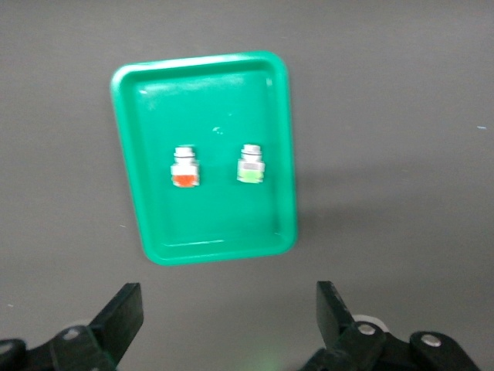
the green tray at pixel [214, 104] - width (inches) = 10.5
